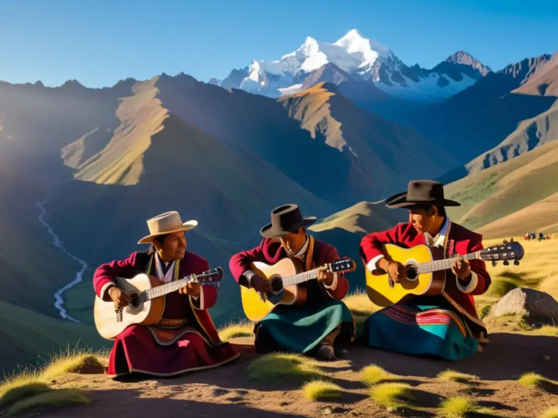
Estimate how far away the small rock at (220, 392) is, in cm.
631.6
